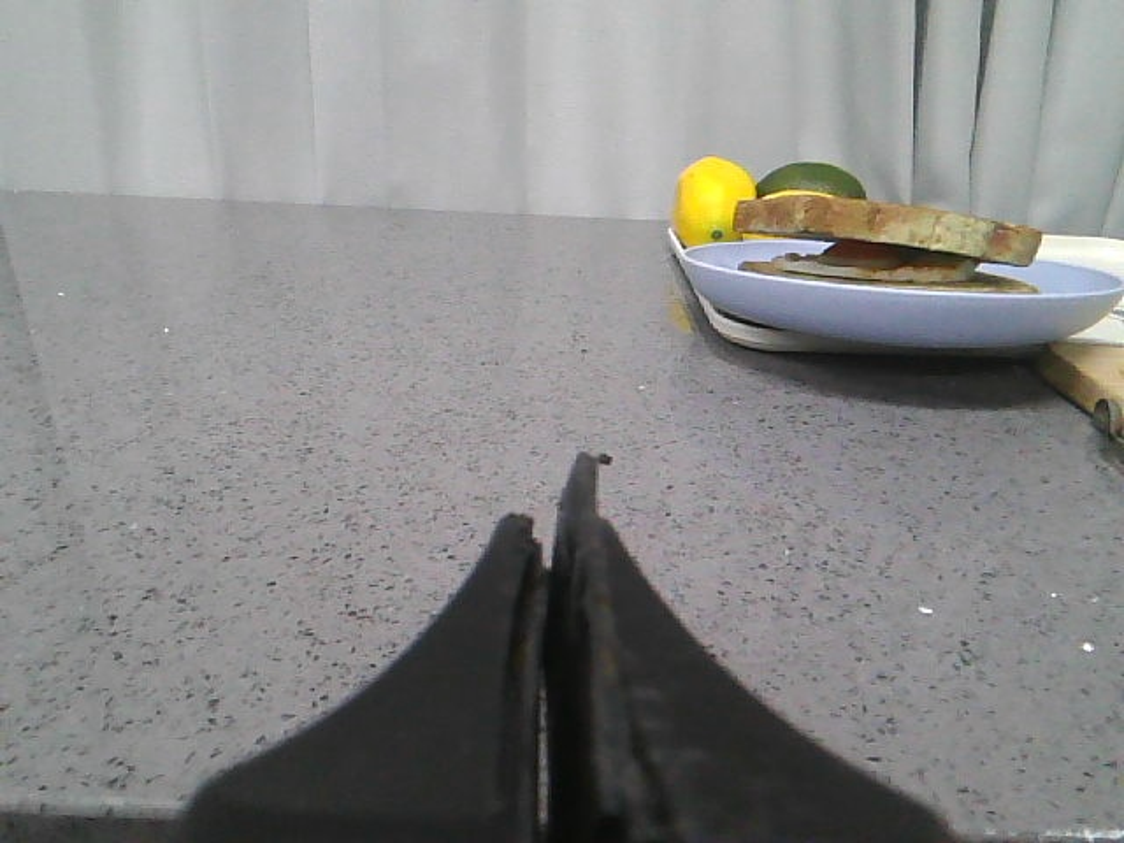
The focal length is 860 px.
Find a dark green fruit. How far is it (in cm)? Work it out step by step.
Position in the image: (808, 180)
Endpoints: (761, 180), (857, 180)
Apparent span = 857 − 761 = 96 px
True span ≈ 7.0 cm
Distance = focal length × true span ÷ apparent span = 860 × 7.0 ÷ 96 = 62.7 cm
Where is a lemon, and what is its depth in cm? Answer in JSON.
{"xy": [715, 197], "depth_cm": 62.6}
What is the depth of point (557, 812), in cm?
8.7
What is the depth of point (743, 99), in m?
0.739
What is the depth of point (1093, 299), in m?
0.384
